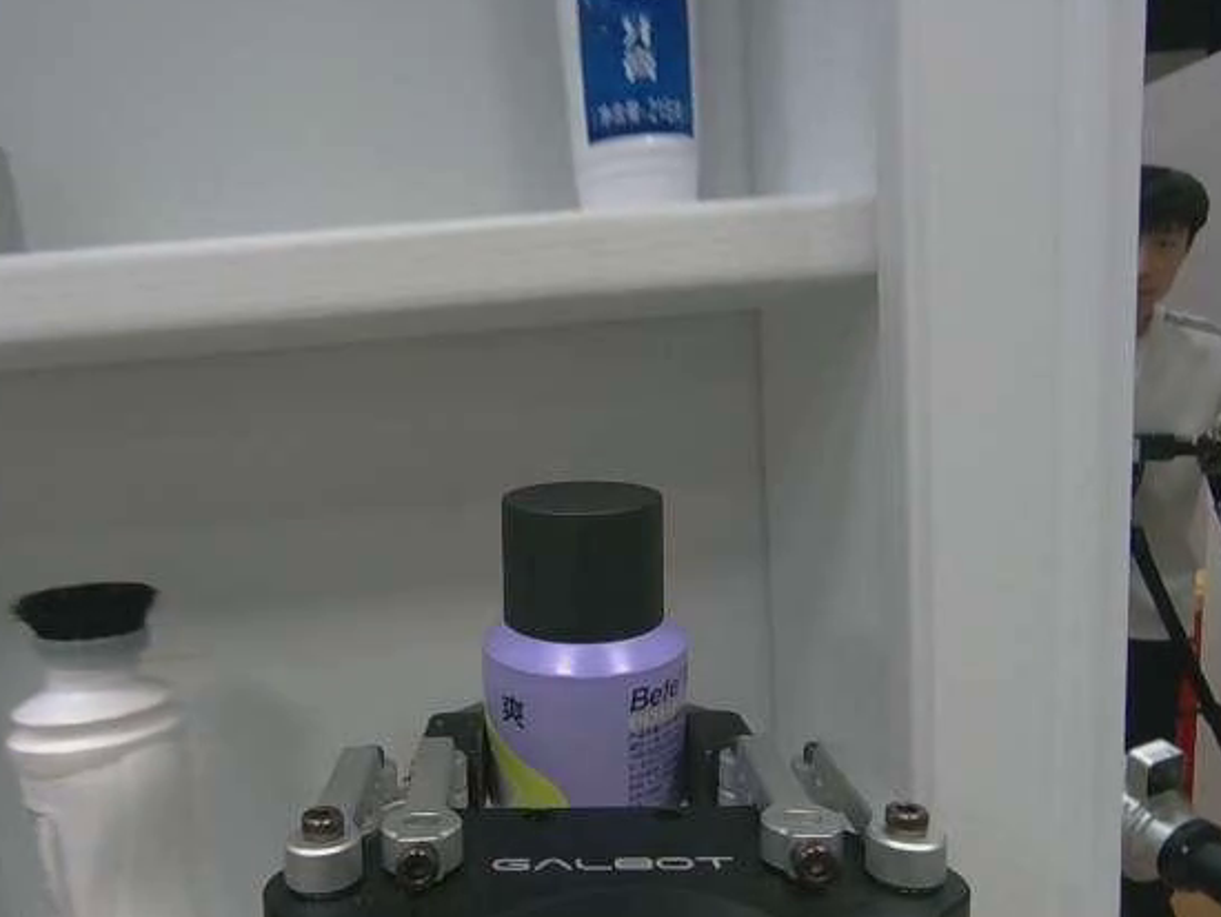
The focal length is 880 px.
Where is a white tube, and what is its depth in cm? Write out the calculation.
Location: (627, 92)
Endpoints: (570, 98), (694, 93)
Size in pixels = √((694 - 570)² + (98 - 93)²) = 124 px
Physical size ≈ 3.2 cm
Depth = focal length · physical size / size in pixels = 880 · 3.2 / 124 = 22.7 cm
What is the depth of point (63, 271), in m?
0.177
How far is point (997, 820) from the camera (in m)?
0.188
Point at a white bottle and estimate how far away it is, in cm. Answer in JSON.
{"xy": [96, 842], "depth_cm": 20.6}
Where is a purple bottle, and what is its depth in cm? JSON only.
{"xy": [587, 704], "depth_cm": 17.7}
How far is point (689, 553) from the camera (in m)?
0.293
